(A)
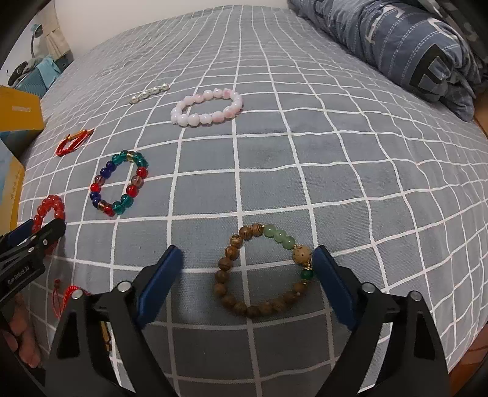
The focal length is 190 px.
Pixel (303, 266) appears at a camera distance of 0.11 metres.
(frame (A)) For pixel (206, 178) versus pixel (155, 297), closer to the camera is pixel (155, 297).
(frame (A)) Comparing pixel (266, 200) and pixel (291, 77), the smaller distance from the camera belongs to pixel (266, 200).
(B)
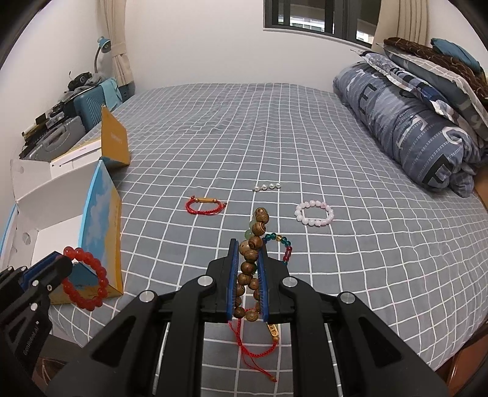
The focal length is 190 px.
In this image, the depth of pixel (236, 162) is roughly 0.49 metres.
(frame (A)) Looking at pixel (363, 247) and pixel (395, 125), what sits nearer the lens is pixel (363, 247).
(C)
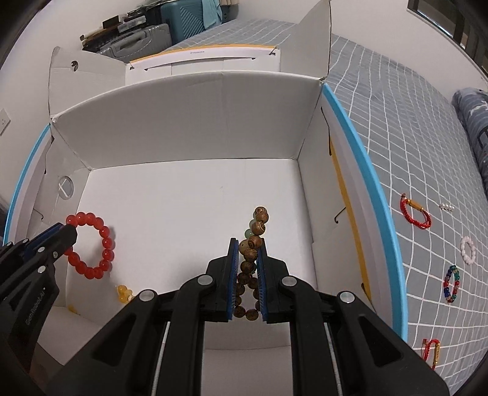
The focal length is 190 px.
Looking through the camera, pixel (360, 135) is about 0.29 metres away.
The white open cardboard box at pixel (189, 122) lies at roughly 0.18 metres from the camera.
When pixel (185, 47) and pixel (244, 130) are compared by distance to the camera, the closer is pixel (244, 130).
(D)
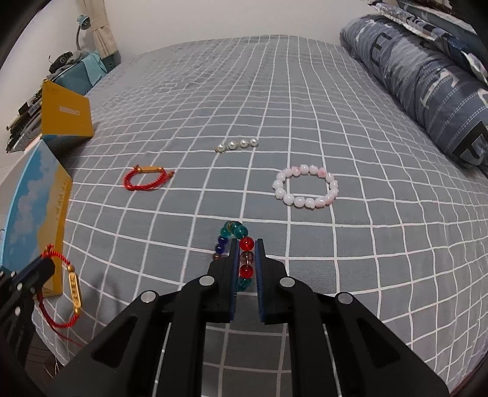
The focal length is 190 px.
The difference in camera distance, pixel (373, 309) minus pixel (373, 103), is -0.26 metres.
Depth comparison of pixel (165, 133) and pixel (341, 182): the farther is pixel (165, 133).
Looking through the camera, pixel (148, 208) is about 0.21 metres away.
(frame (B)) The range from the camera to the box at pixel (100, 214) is 0.24 metres.
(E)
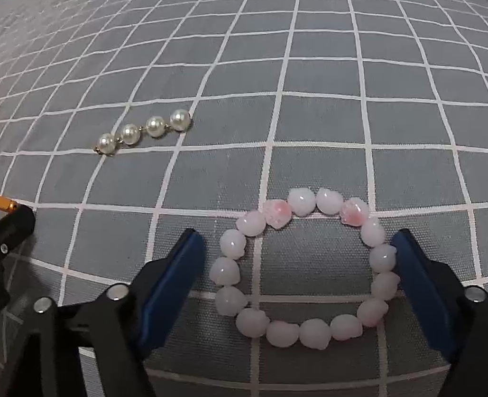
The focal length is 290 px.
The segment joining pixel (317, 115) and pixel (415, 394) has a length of 0.15 metres.
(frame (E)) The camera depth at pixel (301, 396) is 0.09 metres.
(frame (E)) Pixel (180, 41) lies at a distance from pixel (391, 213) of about 0.20 metres.
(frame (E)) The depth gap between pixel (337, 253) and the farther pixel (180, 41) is 0.09 metres.
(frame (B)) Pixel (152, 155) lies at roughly 0.52 metres from the camera.
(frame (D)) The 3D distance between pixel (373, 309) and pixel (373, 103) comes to 0.52 metres.
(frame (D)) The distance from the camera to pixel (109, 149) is 0.30 metres.
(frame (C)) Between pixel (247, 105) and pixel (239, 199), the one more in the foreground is pixel (247, 105).
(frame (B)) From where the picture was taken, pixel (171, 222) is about 0.33 metres away.
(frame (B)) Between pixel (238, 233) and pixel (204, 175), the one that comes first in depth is pixel (238, 233).
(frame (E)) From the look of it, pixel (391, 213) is 0.12 metres from the camera.
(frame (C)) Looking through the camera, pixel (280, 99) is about 0.16 metres away.
